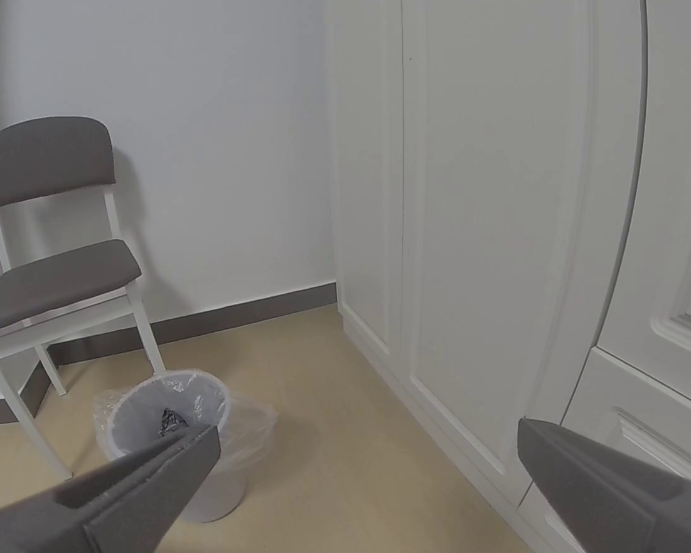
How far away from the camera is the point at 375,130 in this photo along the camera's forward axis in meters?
0.635

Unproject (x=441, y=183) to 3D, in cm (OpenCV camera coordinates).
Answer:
(15.1, -14.7, 48.8)

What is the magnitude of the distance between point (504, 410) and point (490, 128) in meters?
0.414

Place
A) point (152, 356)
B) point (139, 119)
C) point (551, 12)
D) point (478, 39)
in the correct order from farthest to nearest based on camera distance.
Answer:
point (139, 119), point (152, 356), point (478, 39), point (551, 12)

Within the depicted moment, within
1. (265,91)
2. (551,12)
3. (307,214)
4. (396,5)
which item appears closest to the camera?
(551,12)

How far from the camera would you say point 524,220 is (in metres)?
0.359

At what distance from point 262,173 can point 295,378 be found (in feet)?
2.198

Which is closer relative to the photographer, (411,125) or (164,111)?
(411,125)

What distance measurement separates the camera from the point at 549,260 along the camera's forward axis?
335mm

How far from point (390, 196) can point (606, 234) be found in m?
0.428

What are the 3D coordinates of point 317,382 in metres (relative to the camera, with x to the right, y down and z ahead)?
(-0.084, 0.310, 0.927)

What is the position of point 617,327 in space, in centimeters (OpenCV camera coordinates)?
(27.5, 5.4, 26.4)

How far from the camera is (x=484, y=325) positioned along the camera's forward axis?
465 mm

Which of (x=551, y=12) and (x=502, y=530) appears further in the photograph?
(x=502, y=530)

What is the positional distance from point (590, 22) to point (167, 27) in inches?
42.32

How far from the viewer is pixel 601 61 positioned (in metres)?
0.215

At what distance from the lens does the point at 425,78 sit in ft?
1.501

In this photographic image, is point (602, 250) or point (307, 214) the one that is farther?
point (307, 214)

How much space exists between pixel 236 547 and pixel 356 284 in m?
0.687

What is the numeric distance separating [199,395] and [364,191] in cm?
56.8

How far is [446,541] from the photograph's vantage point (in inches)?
19.08

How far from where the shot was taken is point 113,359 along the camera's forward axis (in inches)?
40.04

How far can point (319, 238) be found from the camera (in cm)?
122.6
